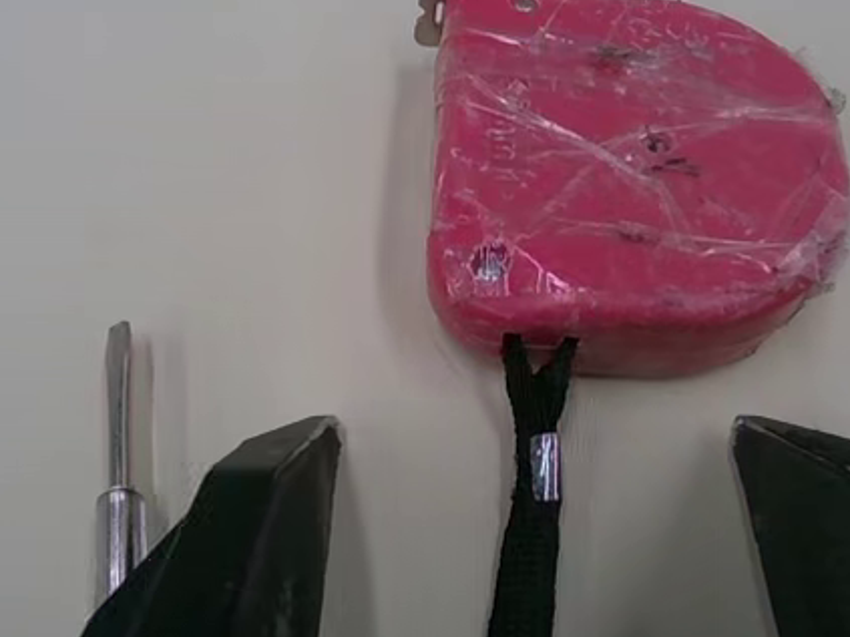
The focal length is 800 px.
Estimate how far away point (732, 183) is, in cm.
10.4
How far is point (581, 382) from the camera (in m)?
0.109
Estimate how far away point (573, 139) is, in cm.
10.6
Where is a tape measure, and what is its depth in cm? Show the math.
Pixel: (629, 163)
Edges: (434, 173), (849, 190)
Size in pixels = sqrt((849 - 434)**2 + (190 - 173)**2) = 415 px
Real size ~ 5.5 cm
Depth = focal length * real size / size in pixels = 800 * 5.5 / 415 = 10.6 cm
